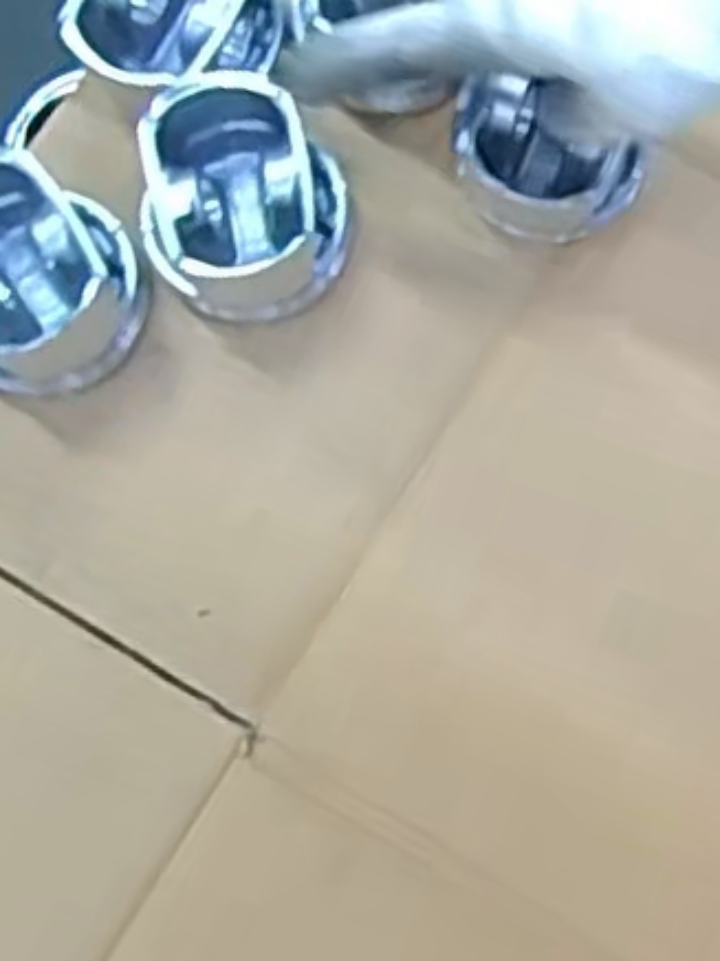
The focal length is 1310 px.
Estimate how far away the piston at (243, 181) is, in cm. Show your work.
Edges: (243, 71), (243, 324)
Physical span ≈ 9.1 cm
Span in the image = 324 - 71 = 253 px
Distance from the camera = focal length × physical span / span in the image = 1310 × 9.1 / 253 = 47.1 cm
